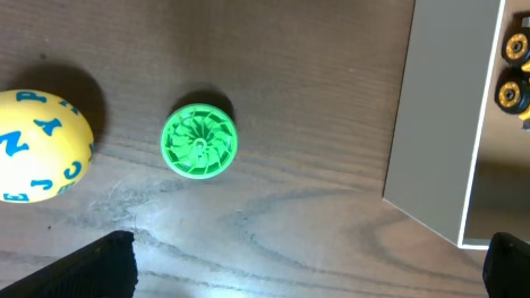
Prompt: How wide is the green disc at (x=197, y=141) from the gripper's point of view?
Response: 0.051 m

